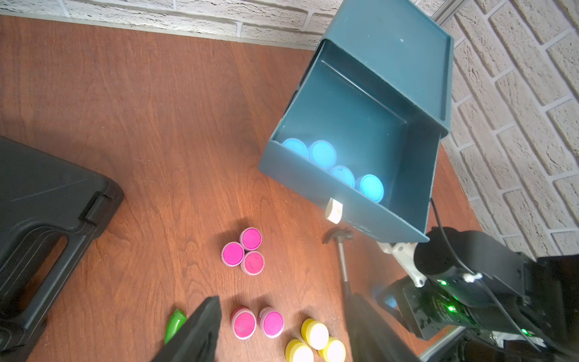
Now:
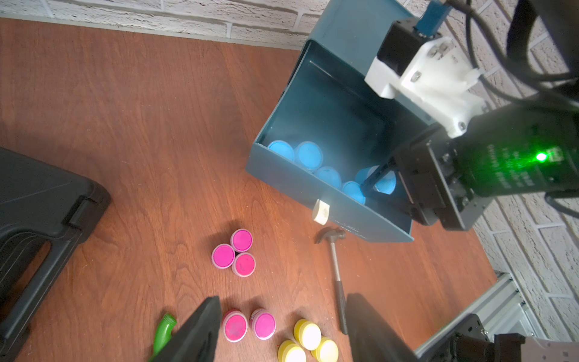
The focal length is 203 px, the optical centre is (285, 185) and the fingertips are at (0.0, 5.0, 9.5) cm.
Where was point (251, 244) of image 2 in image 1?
[260, 243]
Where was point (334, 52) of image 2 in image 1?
[348, 51]
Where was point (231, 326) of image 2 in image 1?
[240, 323]
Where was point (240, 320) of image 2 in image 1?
[249, 318]
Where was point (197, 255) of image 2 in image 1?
[207, 253]
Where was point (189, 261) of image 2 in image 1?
[199, 259]
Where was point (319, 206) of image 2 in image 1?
[333, 205]
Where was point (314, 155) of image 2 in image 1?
[328, 154]
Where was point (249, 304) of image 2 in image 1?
[257, 302]
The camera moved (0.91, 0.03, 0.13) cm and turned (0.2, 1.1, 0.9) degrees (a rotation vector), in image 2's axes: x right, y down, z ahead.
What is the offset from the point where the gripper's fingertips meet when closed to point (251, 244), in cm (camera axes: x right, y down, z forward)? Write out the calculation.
Match in image 1: (260, 243)
Lens distortion: small
Corrected for the turn = (260, 243) rotated by (-0.2, -1.1, -0.9) degrees = (257, 244)
Disparity in x = 257 - 251 = 6 px, too small to triangulate
Estimated depth ~ 31.7 cm
Right of the camera ~ -5.3 cm
Down from the camera ~ 8.6 cm
Offset = (right, down, depth) - fingertips = (-5.3, 8.6, 31.7) - (0.0, 5.0, 9.5) = (-5.3, 3.6, 22.2) cm
Between the fingers? no
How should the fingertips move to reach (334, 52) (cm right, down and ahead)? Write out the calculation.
Match in image 1: (348, 51)
Lens distortion: small
Corrected for the turn = (348, 51) rotated by (-0.2, -1.1, -0.9) degrees = (342, 52)
Disparity in x = 342 - 334 = 8 px, too small to triangulate
Estimated depth ~ 24.4 cm
Right of the camera ~ 5.9 cm
Down from the camera ~ -15.1 cm
Offset = (right, down, depth) - fingertips = (5.9, -15.1, 24.4) - (0.0, 5.0, 9.5) = (5.9, -20.1, 14.9) cm
Between the fingers? no
